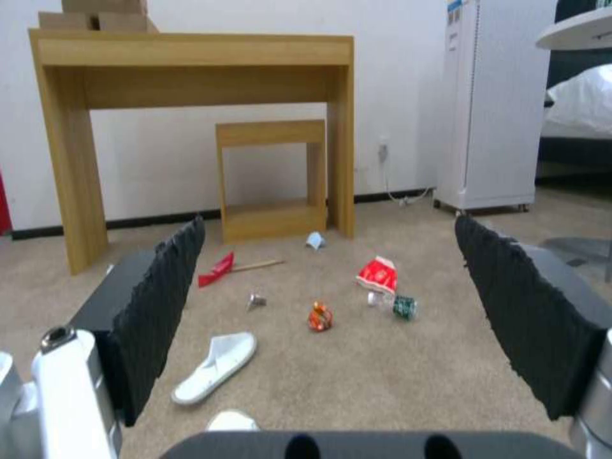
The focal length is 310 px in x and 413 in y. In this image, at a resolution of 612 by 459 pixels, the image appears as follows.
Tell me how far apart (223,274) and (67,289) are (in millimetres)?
636

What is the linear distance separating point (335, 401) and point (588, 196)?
269.6 centimetres

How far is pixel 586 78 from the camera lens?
2210 millimetres

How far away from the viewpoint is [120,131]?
188.6cm

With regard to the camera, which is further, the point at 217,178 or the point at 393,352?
the point at 217,178

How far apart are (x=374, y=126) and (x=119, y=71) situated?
64.44 inches

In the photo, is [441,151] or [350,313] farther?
[441,151]

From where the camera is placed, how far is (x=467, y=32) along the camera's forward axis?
68.99 inches

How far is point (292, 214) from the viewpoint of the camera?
178.0 centimetres

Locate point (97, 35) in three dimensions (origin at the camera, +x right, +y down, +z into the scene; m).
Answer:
(-0.869, -0.607, 1.256)

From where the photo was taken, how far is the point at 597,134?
2.119 m

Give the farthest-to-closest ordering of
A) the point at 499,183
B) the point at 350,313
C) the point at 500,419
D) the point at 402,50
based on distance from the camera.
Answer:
the point at 402,50 > the point at 499,183 > the point at 350,313 > the point at 500,419

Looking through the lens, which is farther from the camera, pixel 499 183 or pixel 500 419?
pixel 499 183

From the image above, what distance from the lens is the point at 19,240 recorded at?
181.3cm

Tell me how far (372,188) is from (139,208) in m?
1.643

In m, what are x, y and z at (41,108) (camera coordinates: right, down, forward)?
(-1.539, -0.528, 1.751)

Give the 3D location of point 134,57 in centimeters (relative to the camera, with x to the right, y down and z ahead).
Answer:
(-74.1, -55.9, 130.2)

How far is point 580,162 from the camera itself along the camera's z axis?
2.302 metres

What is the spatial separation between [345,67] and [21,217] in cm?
200.5

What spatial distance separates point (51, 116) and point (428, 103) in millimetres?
2301

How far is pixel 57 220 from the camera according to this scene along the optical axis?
1.863 meters

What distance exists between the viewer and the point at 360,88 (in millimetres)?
2206

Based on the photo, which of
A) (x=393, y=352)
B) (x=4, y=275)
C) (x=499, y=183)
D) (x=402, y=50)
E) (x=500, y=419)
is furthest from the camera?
(x=402, y=50)
